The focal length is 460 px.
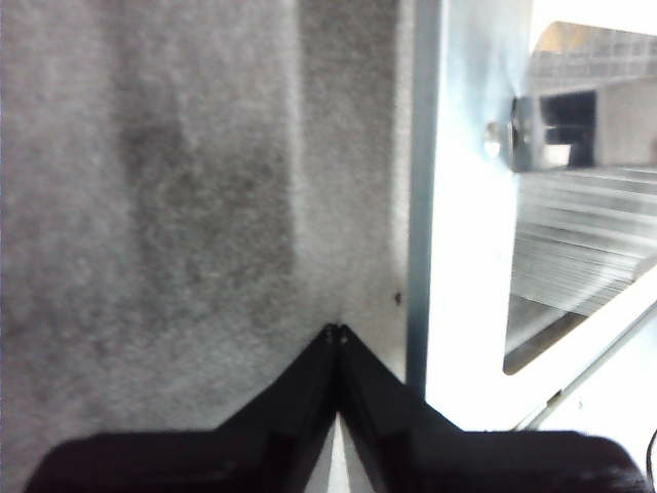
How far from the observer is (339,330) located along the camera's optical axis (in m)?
0.126

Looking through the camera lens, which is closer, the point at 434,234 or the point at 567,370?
the point at 434,234

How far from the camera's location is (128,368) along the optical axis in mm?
98

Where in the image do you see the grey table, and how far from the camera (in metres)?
(155,205), 0.094 metres

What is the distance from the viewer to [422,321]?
3.67 inches

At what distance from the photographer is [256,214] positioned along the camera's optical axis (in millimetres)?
109

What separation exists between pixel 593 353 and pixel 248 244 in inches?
4.98

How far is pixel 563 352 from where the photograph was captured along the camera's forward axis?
14.3 cm

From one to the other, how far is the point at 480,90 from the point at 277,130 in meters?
0.046

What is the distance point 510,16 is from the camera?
83 millimetres

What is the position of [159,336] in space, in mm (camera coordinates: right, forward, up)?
(-38, 101, -19)

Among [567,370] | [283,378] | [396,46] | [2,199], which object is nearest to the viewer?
[2,199]

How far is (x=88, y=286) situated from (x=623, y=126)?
4.11 inches

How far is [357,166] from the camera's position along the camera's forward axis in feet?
0.415

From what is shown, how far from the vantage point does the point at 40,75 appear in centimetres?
7.7

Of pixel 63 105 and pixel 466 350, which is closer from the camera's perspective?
pixel 63 105

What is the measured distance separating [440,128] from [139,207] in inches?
2.33

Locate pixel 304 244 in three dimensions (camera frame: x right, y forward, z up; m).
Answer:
(-0.008, 0.121, 0.001)
